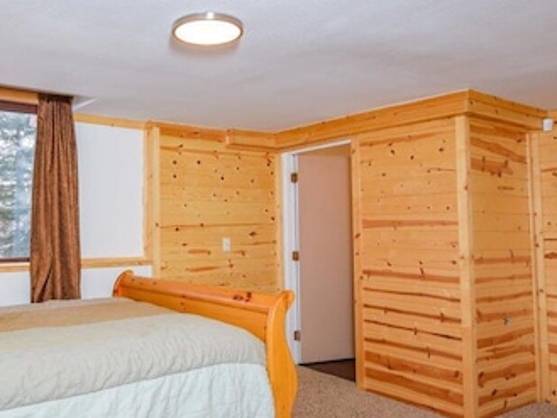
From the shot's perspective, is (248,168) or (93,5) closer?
(93,5)

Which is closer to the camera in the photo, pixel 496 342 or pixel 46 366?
pixel 46 366

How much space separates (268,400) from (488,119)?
8.72 ft

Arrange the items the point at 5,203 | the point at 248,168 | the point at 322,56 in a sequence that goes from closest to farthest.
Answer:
the point at 322,56 < the point at 5,203 < the point at 248,168

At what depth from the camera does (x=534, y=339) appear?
4397 mm

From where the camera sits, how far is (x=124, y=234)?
4.16 m

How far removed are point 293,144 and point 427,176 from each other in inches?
55.3

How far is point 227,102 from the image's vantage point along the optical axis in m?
3.81

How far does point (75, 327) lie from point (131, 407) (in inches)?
18.9

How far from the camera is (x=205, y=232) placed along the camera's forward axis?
4687mm

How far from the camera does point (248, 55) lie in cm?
277

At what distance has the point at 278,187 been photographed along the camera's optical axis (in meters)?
5.28

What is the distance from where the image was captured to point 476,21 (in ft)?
8.23

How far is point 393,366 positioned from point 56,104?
3.21 metres

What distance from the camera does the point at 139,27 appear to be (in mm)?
2278

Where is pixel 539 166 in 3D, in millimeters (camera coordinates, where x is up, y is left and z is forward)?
(331, -1931, 4440)

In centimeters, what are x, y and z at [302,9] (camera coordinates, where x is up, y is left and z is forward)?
(84, -8, 221)

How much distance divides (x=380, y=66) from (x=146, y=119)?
79.3 inches

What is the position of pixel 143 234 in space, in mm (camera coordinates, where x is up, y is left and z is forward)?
(-219, 1173, 4296)

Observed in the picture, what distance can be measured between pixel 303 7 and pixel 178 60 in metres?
0.87

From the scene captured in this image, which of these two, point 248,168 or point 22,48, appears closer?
point 22,48

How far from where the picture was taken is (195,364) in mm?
2162

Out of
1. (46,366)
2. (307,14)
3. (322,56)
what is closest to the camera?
(46,366)
